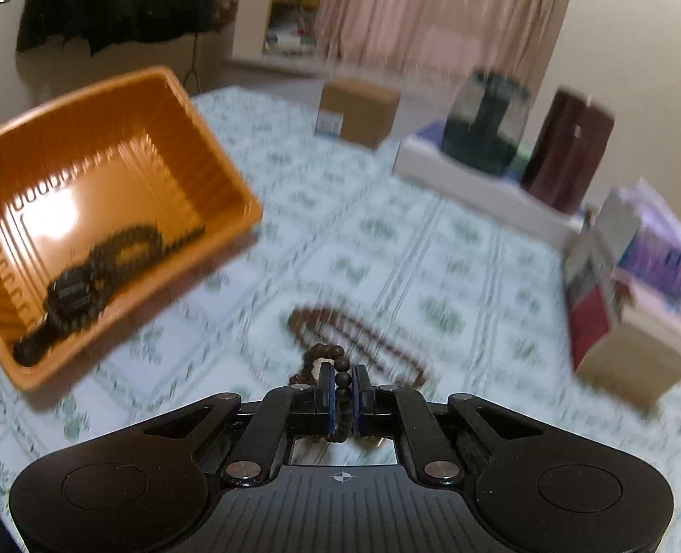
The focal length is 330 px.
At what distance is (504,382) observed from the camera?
0.261 meters

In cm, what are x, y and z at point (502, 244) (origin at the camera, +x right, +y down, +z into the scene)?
(22.6, -4.6, 43.4)

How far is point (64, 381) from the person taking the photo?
0.179 meters

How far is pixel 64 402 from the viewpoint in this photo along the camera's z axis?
0.552 feet

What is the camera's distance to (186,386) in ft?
0.684

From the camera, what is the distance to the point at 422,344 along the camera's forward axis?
281 mm

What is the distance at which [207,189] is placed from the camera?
0.316 meters

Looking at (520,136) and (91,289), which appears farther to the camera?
(520,136)

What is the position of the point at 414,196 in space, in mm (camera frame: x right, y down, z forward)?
(109, -119, 481)

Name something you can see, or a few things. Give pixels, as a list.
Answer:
- dark bead bracelet (338, 363)

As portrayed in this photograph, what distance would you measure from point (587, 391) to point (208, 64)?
1921 mm

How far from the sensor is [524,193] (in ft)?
1.564

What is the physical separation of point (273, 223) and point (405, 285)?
15.7 cm

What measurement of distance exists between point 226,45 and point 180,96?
157.5 centimetres

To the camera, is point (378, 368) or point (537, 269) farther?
point (537, 269)

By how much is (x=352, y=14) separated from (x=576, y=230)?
2.020m

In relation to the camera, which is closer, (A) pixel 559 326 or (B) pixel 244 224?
(B) pixel 244 224

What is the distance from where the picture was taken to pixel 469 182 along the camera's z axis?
18.91 inches
